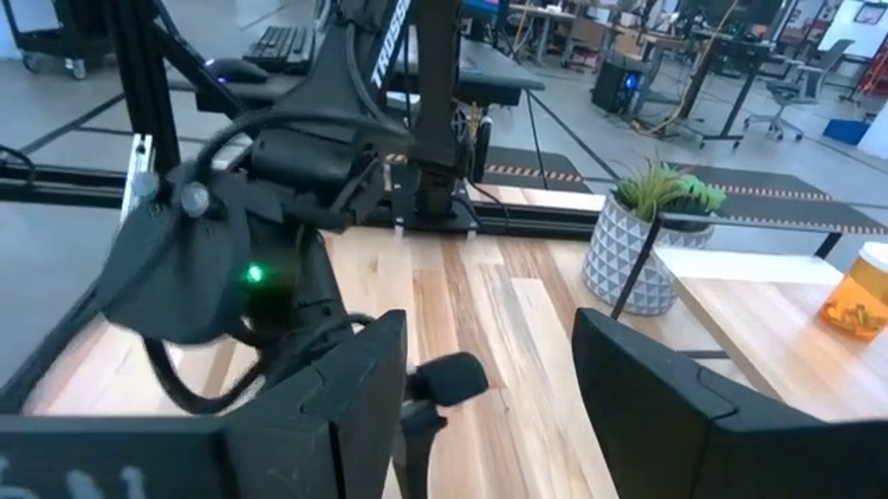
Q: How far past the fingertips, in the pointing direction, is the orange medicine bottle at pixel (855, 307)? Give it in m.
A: 0.215 meters.
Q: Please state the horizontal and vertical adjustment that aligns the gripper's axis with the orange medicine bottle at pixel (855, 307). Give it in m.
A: 0.302 meters to the right, 0.108 meters down.
